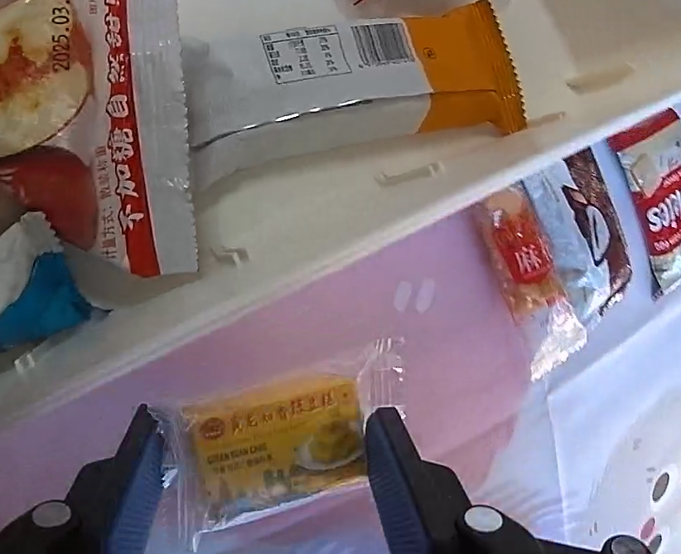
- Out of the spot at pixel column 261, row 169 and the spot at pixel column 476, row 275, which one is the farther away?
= spot at pixel column 476, row 275
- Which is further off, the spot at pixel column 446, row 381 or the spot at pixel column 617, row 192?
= spot at pixel column 617, row 192
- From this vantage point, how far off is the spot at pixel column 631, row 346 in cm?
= 19.9
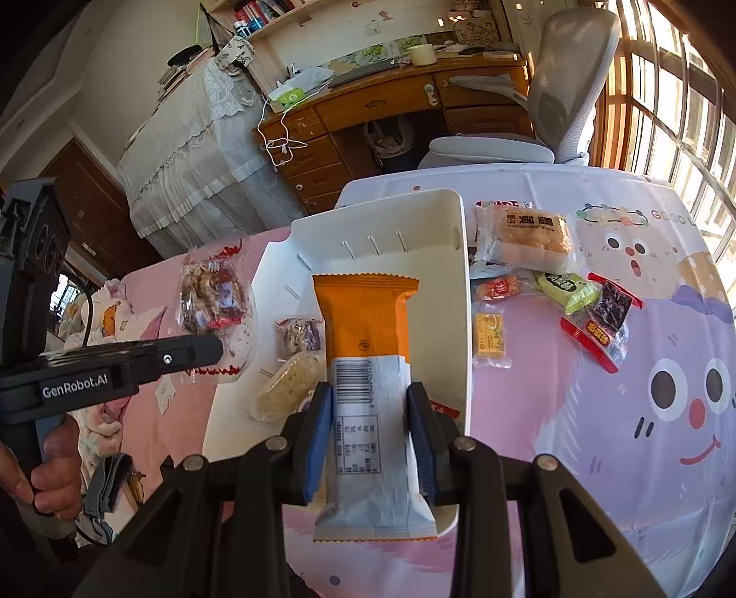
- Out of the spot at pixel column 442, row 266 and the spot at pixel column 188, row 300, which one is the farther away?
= spot at pixel column 442, row 266
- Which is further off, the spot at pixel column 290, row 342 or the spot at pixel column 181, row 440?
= spot at pixel column 181, row 440
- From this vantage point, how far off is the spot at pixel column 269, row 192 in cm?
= 132.4
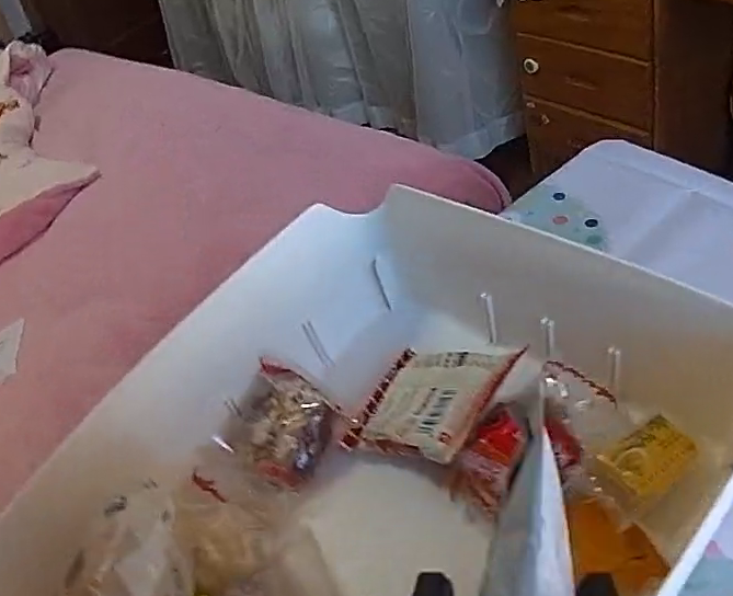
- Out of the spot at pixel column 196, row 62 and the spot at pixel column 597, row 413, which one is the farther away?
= spot at pixel column 196, row 62
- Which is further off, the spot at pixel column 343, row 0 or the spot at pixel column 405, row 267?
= spot at pixel column 343, row 0
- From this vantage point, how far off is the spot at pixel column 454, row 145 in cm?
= 155.5
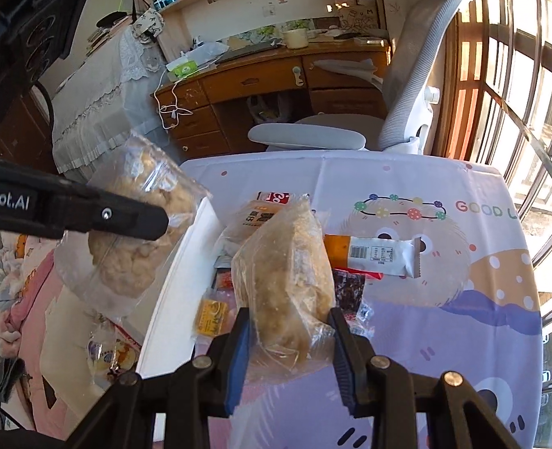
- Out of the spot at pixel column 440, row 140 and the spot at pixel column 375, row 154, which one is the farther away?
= spot at pixel column 440, row 140
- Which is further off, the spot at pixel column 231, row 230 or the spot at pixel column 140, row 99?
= spot at pixel column 140, row 99
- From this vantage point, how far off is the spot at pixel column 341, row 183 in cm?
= 36.8
